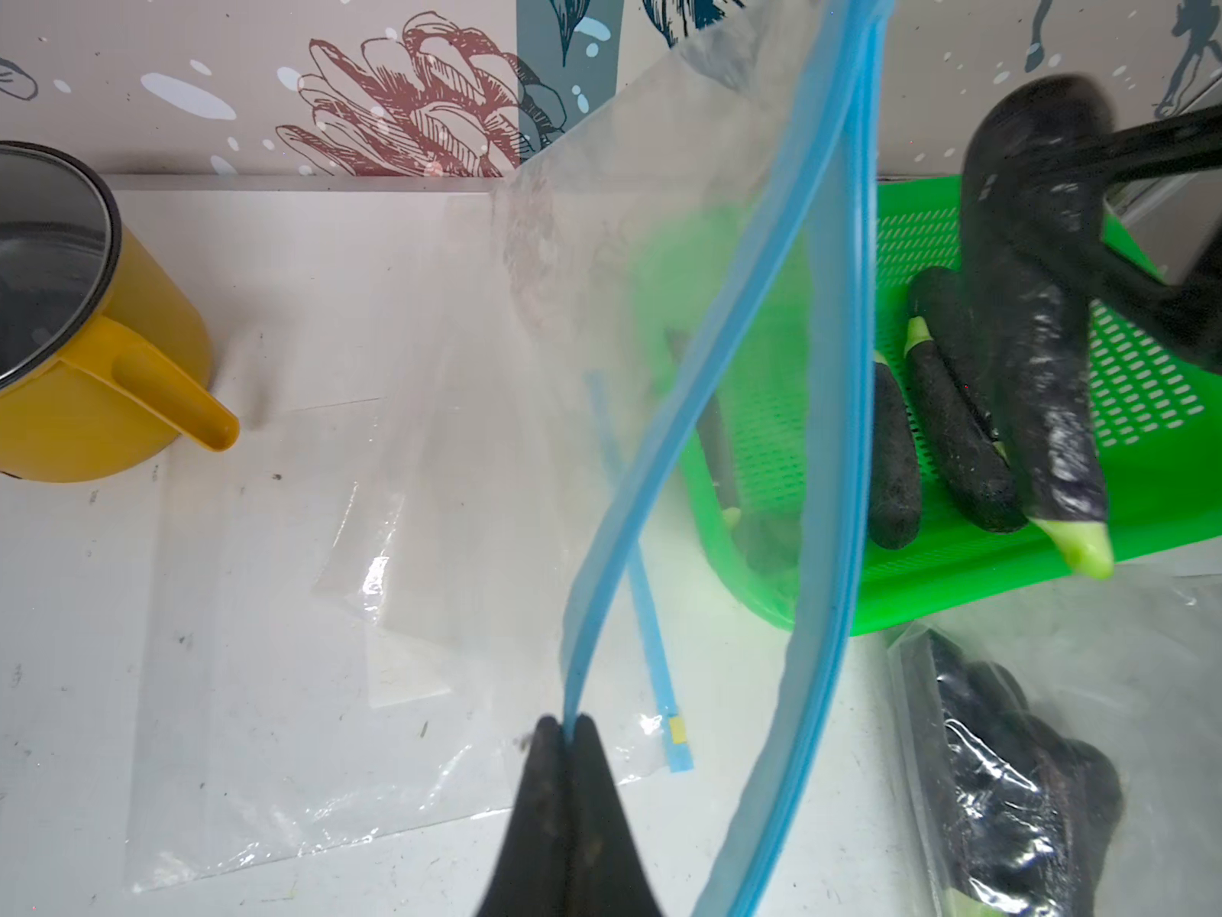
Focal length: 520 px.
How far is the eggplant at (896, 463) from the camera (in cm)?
37.4
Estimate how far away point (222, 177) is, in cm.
49.0
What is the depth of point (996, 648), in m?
0.357
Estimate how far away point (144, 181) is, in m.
0.476
